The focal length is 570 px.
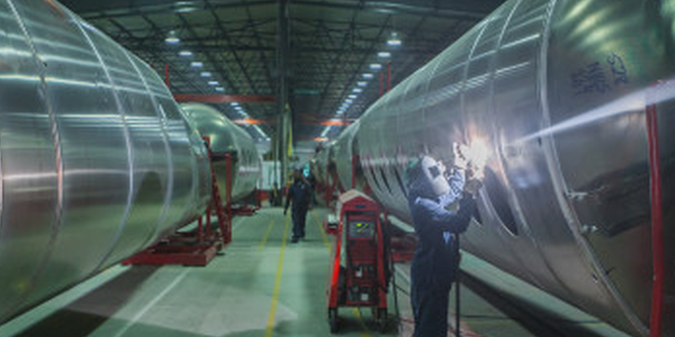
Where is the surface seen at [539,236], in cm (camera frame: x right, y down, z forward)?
(120, 43, 373)

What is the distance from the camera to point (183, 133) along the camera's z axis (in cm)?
764

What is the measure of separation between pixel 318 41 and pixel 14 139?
81.5 feet

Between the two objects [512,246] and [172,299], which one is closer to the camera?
[512,246]

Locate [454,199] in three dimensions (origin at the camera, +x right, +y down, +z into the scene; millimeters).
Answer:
(835, 240, 4436)

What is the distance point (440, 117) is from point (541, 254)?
2039 millimetres

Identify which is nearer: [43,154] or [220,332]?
[43,154]

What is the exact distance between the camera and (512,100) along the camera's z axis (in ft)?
12.7

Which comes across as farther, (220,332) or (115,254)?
(220,332)

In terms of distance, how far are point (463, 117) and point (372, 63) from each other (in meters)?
26.5

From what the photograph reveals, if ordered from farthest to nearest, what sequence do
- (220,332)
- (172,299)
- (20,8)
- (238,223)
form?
(238,223) → (172,299) → (220,332) → (20,8)

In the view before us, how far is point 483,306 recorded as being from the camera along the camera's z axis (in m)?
7.60

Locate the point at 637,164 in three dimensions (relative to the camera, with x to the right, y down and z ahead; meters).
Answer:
(1.37, -0.01, 2.96)

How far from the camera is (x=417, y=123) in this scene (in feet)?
21.4

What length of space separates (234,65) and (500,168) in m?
29.0

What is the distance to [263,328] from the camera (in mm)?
6367

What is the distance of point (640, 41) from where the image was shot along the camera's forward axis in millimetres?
2996

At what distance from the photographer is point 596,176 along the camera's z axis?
123 inches

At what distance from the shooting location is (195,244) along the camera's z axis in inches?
439

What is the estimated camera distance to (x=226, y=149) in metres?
14.6

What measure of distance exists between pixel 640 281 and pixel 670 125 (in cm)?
78

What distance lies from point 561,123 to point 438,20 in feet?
64.8

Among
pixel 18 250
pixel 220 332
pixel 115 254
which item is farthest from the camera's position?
pixel 220 332
